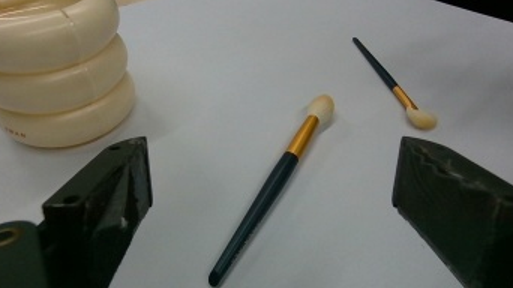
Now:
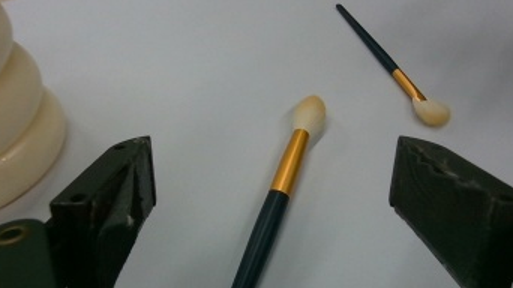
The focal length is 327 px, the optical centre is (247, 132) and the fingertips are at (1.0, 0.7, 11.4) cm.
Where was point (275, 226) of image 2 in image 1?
[283, 180]
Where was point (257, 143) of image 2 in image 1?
[277, 125]
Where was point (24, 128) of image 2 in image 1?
[112, 88]
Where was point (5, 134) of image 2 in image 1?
[102, 87]
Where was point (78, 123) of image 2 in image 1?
[142, 99]
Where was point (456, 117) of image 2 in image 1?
[442, 124]
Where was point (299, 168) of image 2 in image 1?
[308, 142]
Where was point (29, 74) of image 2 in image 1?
[120, 54]
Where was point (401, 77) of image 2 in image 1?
[399, 92]
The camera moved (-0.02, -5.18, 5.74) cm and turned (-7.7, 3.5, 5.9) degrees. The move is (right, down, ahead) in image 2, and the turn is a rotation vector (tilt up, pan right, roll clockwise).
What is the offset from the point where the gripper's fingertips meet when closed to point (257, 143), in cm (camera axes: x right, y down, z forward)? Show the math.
Same point in image 1: (277, 125)
Lens distortion: small
Without the rotation = (277, 125) rotated by (7.7, -3.5, -5.9) degrees = (254, 79)
Parallax in y = 79 − 143 = -64 px
Pixels from centre = 79 − 132 = -53 px
Depth = (focal length × move down − pixels from centre × move ahead) ÷ parallax = (327 × (-5.18) − (-53) × 5.74) ÷ (-64) = (-1693.86 − (-304.22)) ÷ (-64) = -1389.64 ÷ (-64) = 21.7 cm
Right of the camera = (x − centre x) × depth ÷ focal length = (257 − 247) × 21.7 ÷ 327 = 0.7 cm
Down from the camera = (y − centre y) × depth ÷ focal length = (143 − 132) × 21.7 ÷ 327 = 0.7 cm
Offset = (right, down, depth) − fingertips = (0.7, 0.7, 21.7) − (1.0, 0.7, 11.4) = (-0.3, 0.0, 10.3) cm
Between the fingers? no
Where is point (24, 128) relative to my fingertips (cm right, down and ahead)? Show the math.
Same point in image 1: (112, 88)
Lens distortion: small
Without the rotation = (112, 88) rotated by (7.7, -3.5, -5.9) degrees = (78, 56)
Parallax in y = 56 − 128 = -72 px
Pixels from centre = 56 − 132 = -76 px
Depth = (focal length × move down − pixels from centre × move ahead) ÷ parallax = (327 × (-5.18) − (-76) × 5.74) ÷ (-72) = (-1693.86 − (-436.24)) ÷ (-72) = -1257.62 ÷ (-72) = 17.5 cm
Right of the camera = (x − centre x) × depth ÷ focal length = (24 − 247) × 17.5 ÷ 327 = -11.9 cm
Down from the camera = (y − centre y) × depth ÷ focal length = (128 − 132) × 17.5 ÷ 327 = -0.2 cm
Offset = (right, down, depth) − fingertips = (-11.9, -0.2, 17.5) − (1.0, 0.7, 11.4) = (-12.9, -0.9, 6.1) cm
Between the fingers? no
